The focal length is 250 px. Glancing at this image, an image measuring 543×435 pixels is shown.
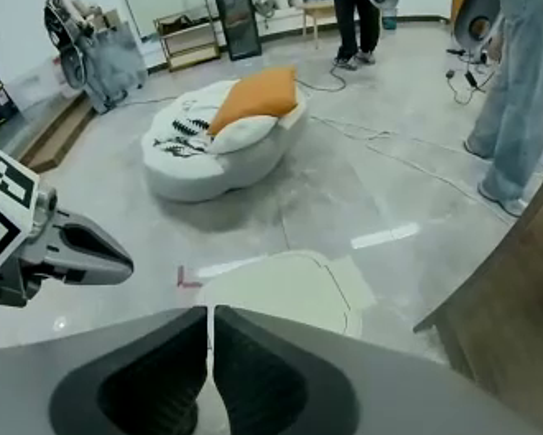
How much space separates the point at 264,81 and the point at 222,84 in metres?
0.500

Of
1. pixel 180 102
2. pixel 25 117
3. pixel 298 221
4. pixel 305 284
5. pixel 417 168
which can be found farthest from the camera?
pixel 25 117

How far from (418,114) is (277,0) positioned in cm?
241.1

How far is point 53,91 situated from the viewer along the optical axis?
2.386 m

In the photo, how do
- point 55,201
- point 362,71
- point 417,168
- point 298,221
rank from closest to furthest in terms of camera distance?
1. point 55,201
2. point 298,221
3. point 417,168
4. point 362,71

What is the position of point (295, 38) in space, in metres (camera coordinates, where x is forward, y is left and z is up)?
(2.736, -0.391, 2.223)

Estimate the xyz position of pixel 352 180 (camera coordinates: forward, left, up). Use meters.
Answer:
(1.152, -0.378, 0.165)

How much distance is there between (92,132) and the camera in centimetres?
189.3

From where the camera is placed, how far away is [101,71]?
2.028 m

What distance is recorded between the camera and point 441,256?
878 mm

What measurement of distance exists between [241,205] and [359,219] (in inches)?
20.03

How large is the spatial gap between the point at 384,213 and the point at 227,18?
250.8 centimetres

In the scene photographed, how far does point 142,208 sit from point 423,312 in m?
1.286

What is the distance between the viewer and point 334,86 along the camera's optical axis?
5.791ft

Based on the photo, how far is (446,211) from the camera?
0.988m

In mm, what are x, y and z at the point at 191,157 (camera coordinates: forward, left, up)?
(978, 328, 250)

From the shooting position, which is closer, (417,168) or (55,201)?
(55,201)

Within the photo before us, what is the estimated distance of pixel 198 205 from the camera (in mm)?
1154

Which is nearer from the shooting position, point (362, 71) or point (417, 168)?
point (417, 168)

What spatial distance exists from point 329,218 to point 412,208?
0.353 meters

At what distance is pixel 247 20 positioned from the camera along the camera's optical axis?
2.187 m

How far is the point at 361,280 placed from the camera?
46.1cm

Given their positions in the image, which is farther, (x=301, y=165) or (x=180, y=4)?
(x=180, y=4)
